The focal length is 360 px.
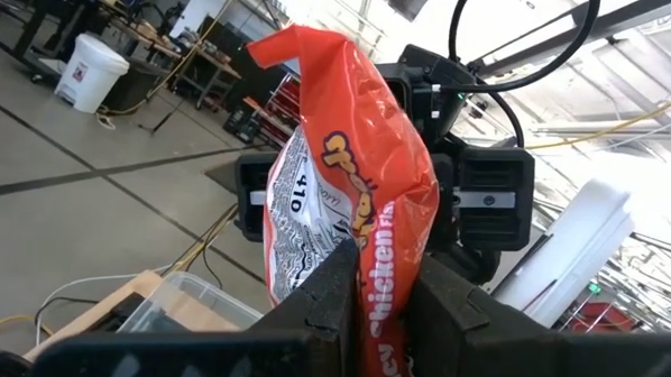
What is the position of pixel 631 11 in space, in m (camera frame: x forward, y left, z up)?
(1.381, -1.149, 0.686)

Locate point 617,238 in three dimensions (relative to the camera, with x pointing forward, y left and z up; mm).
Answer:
(3733, -2985, -528)

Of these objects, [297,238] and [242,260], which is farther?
[242,260]

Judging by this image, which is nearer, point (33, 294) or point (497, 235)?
point (497, 235)

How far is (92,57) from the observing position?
3.222m

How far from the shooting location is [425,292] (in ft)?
0.245

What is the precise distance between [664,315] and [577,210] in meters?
1.650

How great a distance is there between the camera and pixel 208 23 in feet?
16.558

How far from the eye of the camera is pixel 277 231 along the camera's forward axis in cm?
12.2

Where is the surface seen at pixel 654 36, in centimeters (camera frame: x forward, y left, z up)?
(245.3, -220.6, 105.0)

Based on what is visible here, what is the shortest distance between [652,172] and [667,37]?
1.525 m

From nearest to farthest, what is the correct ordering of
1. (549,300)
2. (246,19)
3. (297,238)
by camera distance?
(297,238)
(549,300)
(246,19)

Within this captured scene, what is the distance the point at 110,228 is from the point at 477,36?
3.126m

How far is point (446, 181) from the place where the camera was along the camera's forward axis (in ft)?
0.689

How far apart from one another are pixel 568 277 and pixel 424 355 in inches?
179.35

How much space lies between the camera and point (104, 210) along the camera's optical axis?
90.56 inches

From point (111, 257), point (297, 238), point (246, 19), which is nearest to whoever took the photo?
point (297, 238)

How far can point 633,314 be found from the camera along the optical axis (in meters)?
4.238

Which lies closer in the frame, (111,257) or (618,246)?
(111,257)

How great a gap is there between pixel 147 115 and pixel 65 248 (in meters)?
2.926

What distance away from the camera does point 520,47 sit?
219.8 centimetres

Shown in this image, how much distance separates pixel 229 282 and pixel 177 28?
13.023 ft

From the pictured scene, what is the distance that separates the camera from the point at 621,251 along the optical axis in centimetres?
408.4
